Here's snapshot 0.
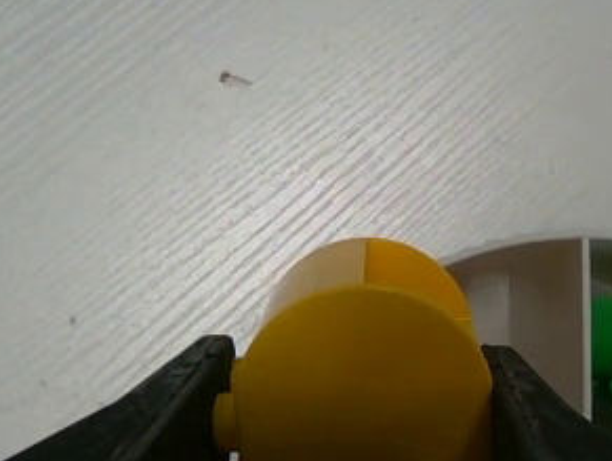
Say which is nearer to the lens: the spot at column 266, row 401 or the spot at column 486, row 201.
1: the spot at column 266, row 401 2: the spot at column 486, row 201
1
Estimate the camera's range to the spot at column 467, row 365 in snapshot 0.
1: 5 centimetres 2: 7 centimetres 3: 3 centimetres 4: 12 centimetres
4
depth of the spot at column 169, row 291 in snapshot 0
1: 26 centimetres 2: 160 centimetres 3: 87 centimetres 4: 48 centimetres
1
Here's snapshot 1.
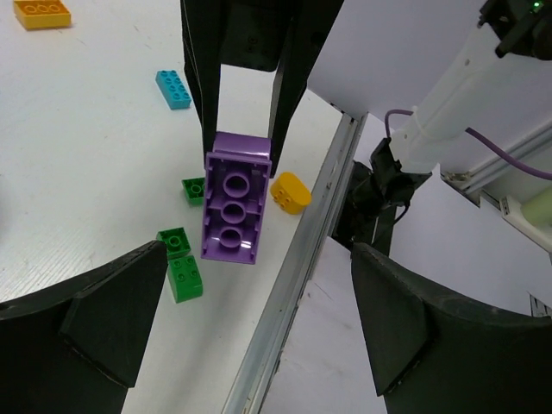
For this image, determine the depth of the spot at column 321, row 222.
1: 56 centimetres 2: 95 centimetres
1
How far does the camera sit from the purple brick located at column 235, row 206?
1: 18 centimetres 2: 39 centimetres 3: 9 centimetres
1
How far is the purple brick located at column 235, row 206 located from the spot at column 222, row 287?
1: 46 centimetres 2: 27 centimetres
2
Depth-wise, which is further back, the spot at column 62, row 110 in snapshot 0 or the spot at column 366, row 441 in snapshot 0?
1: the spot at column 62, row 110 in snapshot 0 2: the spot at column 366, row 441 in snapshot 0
1
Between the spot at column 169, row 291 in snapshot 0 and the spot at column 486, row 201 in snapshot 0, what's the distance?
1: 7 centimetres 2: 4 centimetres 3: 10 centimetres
3
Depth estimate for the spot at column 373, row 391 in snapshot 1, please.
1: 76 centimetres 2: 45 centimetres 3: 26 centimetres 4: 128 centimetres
2
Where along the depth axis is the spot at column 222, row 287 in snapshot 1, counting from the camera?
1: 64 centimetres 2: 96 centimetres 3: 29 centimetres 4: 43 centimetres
4
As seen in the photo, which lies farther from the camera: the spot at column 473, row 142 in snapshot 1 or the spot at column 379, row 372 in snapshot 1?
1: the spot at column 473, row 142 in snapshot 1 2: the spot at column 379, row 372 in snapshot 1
1
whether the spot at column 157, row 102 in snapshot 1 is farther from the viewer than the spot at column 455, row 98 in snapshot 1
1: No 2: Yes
2
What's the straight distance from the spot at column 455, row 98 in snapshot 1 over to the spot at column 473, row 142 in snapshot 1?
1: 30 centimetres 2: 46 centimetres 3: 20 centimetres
2
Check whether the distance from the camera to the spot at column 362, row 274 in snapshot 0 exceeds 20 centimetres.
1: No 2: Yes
1
